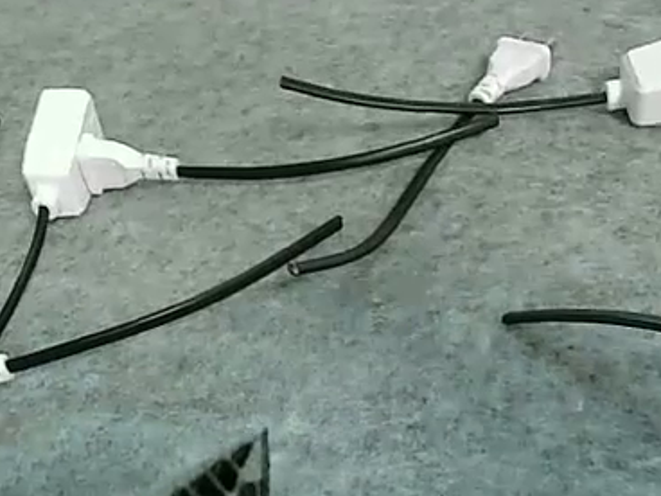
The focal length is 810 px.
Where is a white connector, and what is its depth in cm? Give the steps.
Location: (72, 162)
Edge pixels: (70, 88), (106, 190)
Span in the image = sqrt((106 - 70)^2 + (190 - 88)^2) = 108 px
Actual span: about 4.4 cm
Distance from the camera = focal length * actual span / span in the image = 810 * 4.4 / 108 = 33.0 cm
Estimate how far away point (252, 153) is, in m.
0.33
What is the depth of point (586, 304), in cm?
25.7
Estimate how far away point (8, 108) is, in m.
0.39
